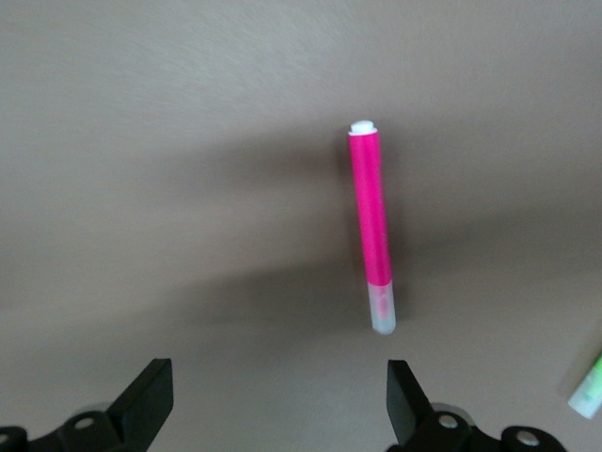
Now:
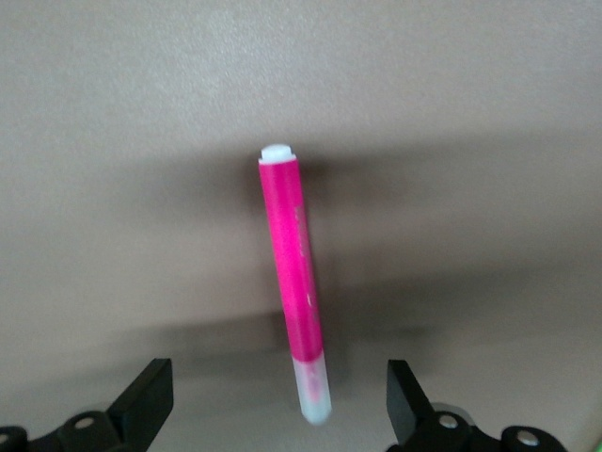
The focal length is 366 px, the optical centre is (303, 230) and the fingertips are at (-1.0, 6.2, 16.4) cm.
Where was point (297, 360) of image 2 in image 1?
[371, 284]
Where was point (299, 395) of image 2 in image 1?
[371, 313]
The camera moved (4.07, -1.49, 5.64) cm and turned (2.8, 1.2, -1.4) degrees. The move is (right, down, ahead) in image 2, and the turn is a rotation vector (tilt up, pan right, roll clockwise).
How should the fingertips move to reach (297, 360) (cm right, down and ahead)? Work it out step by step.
Same point in image 1: (371, 284)
Lens distortion: small
Corrected for the turn = (371, 284) rotated by (-2.8, -1.2, 1.4) degrees = (362, 304)
Parallax in x = 362 − 297 = 65 px
Pixels from centre = 362 − 303 = 59 px
Depth = (focal length × move right − pixels from centre × move ahead) ÷ parallax = (366 × 4.07 − 59 × 5.64) ÷ 65 = (1489.62 − 332.76) ÷ 65 = 1156.86 ÷ 65 = 17.8 cm
Right of the camera = (x − centre x) × depth ÷ focal length = (297 − 303) × 17.8 ÷ 366 = -0.3 cm
Down from the camera = (y − centre y) × depth ÷ focal length = (360 − 230) × 17.8 ÷ 366 = 6.3 cm
From the fingertips = (right, down, depth) − fingertips = (-0.3, 6.3, 17.8) − (-1.0, 6.2, 16.4) = (0.7, 0.1, 1.4) cm
Would closing now pinch that exact spot? maybe
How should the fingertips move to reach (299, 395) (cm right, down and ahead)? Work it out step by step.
Same point in image 1: (371, 313)
Lens distortion: small
Corrected for the turn = (371, 313) rotated by (-2.8, -1.2, 1.4) degrees = (362, 333)
Parallax in x = 362 − 299 = 63 px
Pixels from centre = 362 − 303 = 59 px
Depth = (focal length × move right − pixels from centre × move ahead) ÷ parallax = (366 × 4.07 − 59 × 5.64) ÷ 63 = (1489.62 − 332.76) ÷ 63 = 1156.86 ÷ 63 = 18.4 cm
Right of the camera = (x − centre x) × depth ÷ focal length = (299 − 303) × 18.4 ÷ 366 = -0.2 cm
Down from the camera = (y − centre y) × depth ÷ focal length = (395 − 230) × 18.4 ÷ 366 = 8.3 cm
From the fingertips = (right, down, depth) − fingertips = (-0.2, 8.3, 18.4) − (-1.0, 6.2, 16.4) = (0.8, 2.1, 2.0) cm
Would closing now pinch that exact spot? no
